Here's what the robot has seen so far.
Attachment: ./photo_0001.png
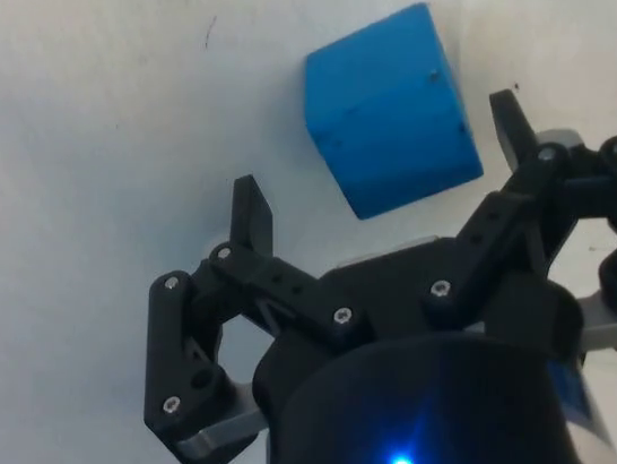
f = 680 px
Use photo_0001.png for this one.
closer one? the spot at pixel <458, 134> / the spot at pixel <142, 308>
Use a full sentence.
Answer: Of the spot at pixel <142, 308> and the spot at pixel <458, 134>, the one nearer the lens is the spot at pixel <458, 134>.
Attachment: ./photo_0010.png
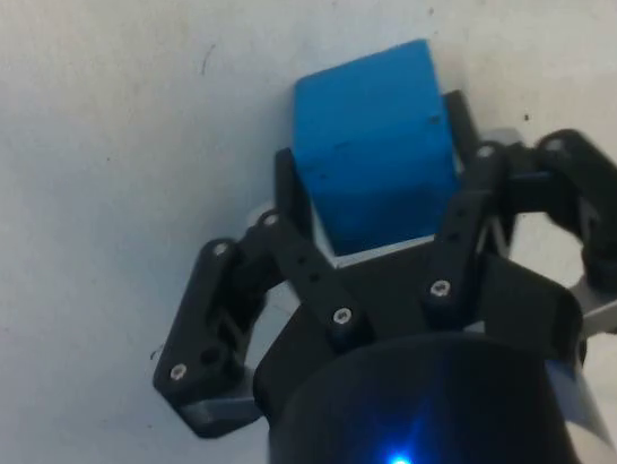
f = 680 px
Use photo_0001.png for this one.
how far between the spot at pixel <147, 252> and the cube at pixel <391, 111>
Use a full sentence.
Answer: The distance separating the spot at pixel <147, 252> and the cube at pixel <391, 111> is roughly 16.5 centimeters.
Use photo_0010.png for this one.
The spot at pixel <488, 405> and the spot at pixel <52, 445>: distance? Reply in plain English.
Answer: Straight-line distance, the spot at pixel <488, 405> to the spot at pixel <52, 445>: 37.6 centimeters.
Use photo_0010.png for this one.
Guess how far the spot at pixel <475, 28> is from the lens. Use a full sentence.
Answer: The camera is separated from the spot at pixel <475, 28> by 24.8 centimeters.
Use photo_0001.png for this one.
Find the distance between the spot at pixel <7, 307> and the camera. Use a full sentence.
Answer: In camera coordinates, the spot at pixel <7, 307> has a depth of 37.1 centimeters.
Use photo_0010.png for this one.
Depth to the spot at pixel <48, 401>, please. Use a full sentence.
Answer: The distance between the lens and the spot at pixel <48, 401> is 39.0 centimeters.
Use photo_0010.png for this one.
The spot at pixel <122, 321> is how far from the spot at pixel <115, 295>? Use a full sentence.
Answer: The distance from the spot at pixel <115, 295> to the spot at pixel <122, 321> is 1.9 centimeters.
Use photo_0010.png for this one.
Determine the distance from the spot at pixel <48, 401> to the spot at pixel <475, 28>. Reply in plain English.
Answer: Straight-line distance, the spot at pixel <48, 401> to the spot at pixel <475, 28>: 30.3 centimeters.
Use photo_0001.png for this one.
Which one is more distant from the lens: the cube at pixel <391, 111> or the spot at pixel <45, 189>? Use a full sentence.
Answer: Of the pair the cube at pixel <391, 111> and the spot at pixel <45, 189>, the one farther out is the spot at pixel <45, 189>.
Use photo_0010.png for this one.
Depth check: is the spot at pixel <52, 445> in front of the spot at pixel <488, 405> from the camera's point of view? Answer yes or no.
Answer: No
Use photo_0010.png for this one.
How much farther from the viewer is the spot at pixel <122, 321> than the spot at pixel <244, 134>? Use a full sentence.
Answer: Behind the spot at pixel <244, 134>, at a greater camera distance, sits the spot at pixel <122, 321>, by 7.2 centimeters.
